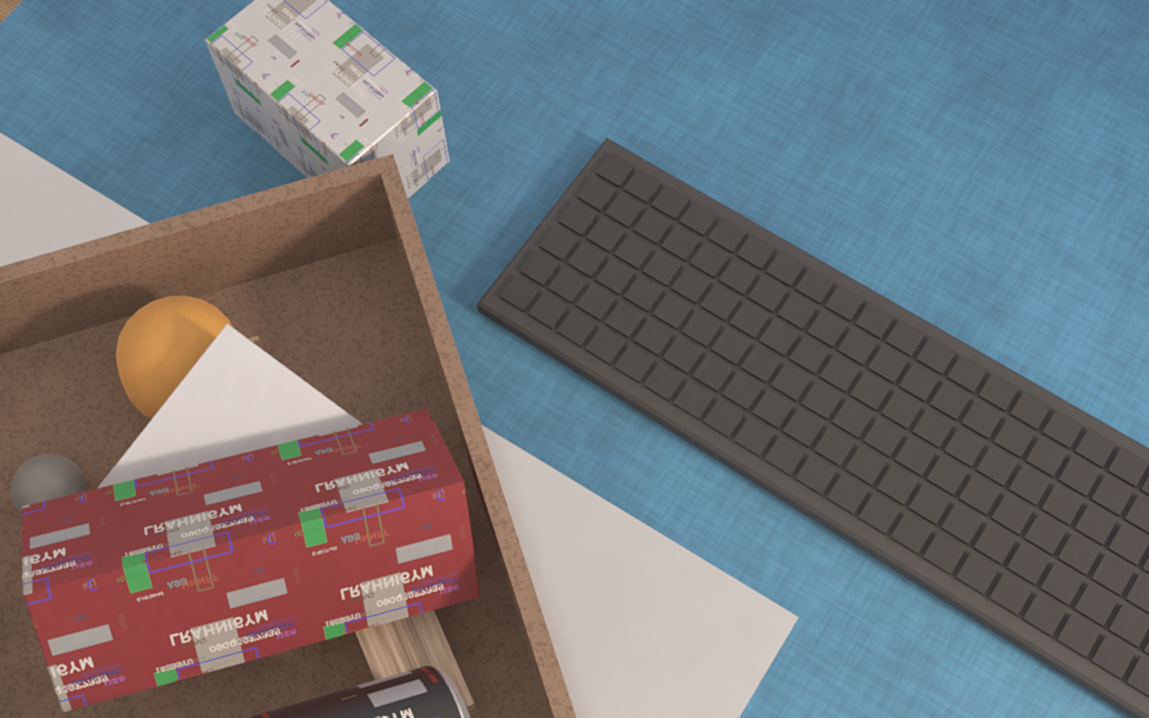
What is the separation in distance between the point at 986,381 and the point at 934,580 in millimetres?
116

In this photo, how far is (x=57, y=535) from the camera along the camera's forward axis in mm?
685

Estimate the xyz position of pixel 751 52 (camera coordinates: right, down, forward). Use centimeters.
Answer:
(10.8, -18.7, 91.0)

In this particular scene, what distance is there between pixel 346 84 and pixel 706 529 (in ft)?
1.014

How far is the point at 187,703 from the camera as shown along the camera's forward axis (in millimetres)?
752

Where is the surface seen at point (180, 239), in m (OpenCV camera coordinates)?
(-0.207, -0.063, 0.786)

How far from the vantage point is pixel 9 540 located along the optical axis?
0.788m

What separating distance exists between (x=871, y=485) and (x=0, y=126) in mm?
552

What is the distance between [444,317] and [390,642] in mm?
164

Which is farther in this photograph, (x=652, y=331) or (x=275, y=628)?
(x=652, y=331)

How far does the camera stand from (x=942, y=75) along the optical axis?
35.47 inches

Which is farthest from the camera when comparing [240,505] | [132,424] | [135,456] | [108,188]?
[108,188]

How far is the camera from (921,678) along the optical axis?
0.757 metres

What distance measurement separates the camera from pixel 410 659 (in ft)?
2.401

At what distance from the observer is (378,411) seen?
814 mm

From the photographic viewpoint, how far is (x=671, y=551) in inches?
30.83

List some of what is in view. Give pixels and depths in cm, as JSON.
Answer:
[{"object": "box", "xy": [328, 91], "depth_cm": 81.3}, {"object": "keyboard", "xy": [848, 413], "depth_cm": 79.7}]

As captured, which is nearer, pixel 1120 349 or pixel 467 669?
pixel 467 669
